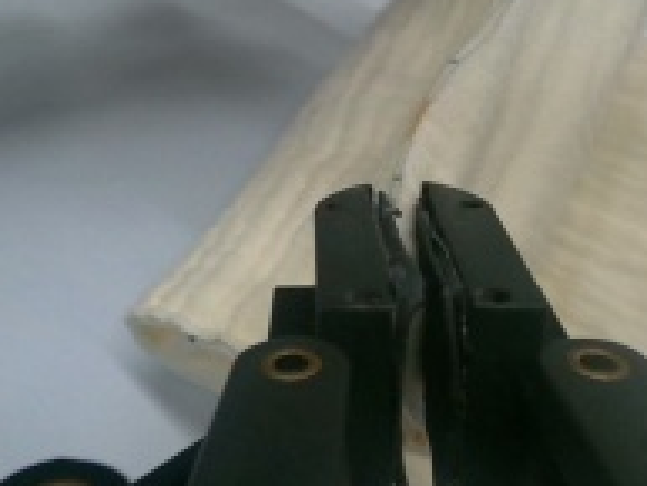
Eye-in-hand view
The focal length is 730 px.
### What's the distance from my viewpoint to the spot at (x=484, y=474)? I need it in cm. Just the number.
7.9

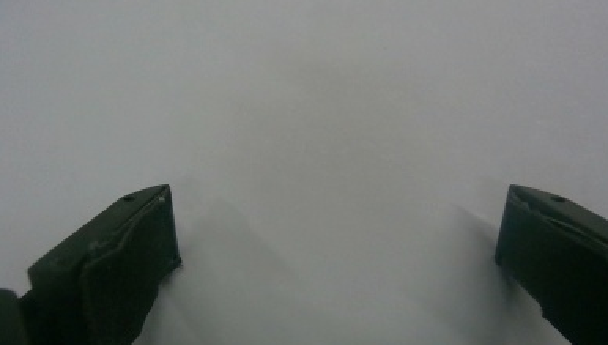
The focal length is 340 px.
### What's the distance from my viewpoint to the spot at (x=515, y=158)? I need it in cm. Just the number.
12.7

